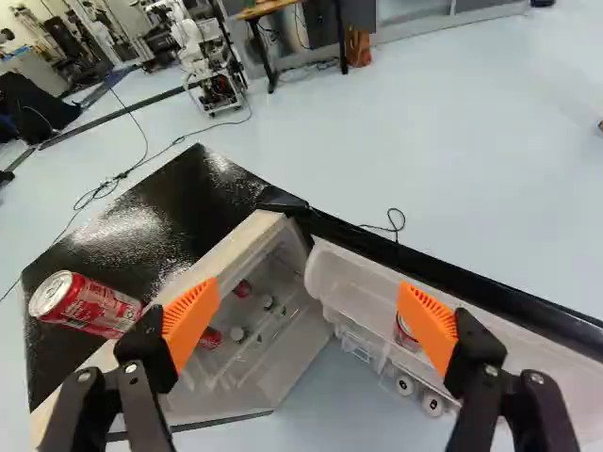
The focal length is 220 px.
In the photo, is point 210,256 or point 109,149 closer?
point 210,256

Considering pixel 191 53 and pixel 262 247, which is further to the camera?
pixel 191 53

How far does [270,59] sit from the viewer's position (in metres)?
2.953

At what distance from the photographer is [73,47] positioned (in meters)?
5.400

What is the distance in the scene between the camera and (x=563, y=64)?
182.0 cm

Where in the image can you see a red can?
[92,305]

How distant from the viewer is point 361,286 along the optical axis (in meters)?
0.419

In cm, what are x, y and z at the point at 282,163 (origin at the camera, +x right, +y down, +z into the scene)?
(-23.6, -58.9, 184.2)

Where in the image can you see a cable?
(141, 159)

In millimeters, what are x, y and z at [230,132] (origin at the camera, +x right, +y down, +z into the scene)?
(-839, -1072, 2335)

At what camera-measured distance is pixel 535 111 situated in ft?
5.102

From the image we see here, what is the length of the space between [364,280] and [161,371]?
33.5 centimetres

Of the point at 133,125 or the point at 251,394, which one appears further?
the point at 133,125

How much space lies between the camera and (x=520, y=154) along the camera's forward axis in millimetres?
1369

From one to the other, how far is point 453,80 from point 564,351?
100.72 inches

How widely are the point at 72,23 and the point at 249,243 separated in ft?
30.901

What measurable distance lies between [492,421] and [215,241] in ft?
1.211

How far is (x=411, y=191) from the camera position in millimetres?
1388

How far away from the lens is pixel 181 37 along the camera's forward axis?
2070 millimetres
